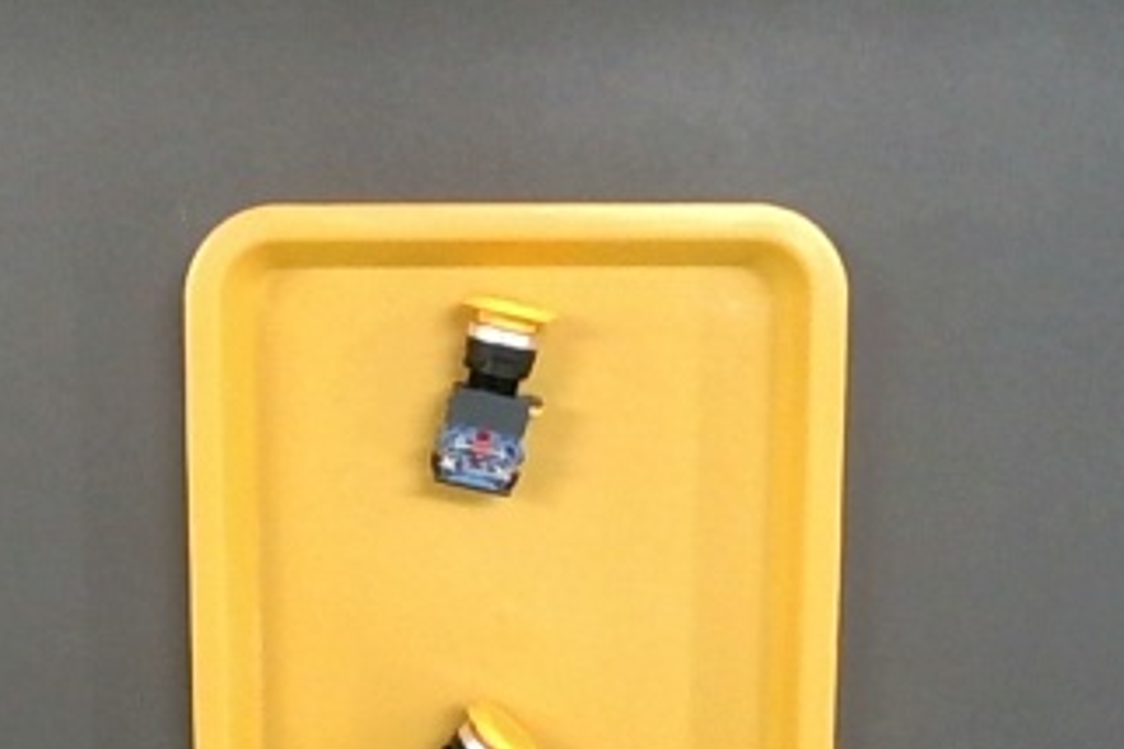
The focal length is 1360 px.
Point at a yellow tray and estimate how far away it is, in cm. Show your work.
Pixel: (639, 603)
Endpoints: (194, 603), (835, 603)
Size in the image = 835 - 194 = 641 px
True size: about 26.2 cm
Distance = focal length * true size / size in the image = 1360 * 26.2 / 641 = 55.6 cm
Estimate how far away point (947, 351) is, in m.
0.562
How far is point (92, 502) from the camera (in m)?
0.587
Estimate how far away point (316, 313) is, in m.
0.570
